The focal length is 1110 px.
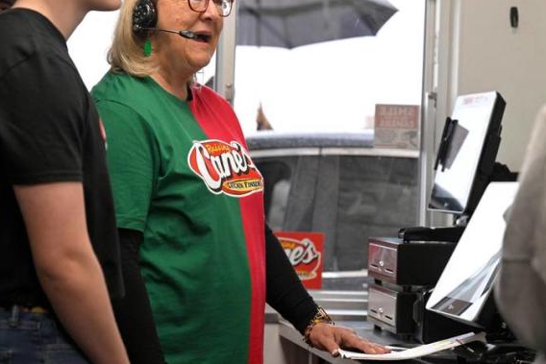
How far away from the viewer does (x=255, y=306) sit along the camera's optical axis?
2078mm

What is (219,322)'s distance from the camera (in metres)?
2.02

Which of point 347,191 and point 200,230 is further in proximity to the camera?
point 347,191

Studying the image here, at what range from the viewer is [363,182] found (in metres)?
3.79

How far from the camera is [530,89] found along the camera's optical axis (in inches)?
145

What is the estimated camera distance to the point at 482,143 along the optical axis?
9.66 feet

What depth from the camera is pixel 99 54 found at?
3700 millimetres

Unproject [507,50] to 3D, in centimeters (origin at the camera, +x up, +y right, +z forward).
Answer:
(44, 78, 368)

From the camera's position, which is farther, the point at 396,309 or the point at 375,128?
the point at 375,128

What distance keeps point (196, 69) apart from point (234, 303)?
0.45m

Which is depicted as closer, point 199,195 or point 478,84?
point 199,195

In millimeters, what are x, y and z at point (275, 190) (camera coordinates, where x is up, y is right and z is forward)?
(-29, 8, 3773)

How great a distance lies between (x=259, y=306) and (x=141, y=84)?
18.5 inches

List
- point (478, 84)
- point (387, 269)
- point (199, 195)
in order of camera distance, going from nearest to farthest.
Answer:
1. point (199, 195)
2. point (387, 269)
3. point (478, 84)

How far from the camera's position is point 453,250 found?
2.68 m

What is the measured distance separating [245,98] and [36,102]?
235cm

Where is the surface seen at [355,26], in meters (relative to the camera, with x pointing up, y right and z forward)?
(0.53, 0.28, 3.79)

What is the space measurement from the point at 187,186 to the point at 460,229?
3.42 ft

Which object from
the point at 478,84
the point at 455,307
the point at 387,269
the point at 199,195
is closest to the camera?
the point at 199,195

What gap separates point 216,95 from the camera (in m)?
2.28

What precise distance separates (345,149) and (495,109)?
936 mm

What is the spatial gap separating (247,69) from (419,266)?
128cm

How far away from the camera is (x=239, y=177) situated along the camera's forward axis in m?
2.07
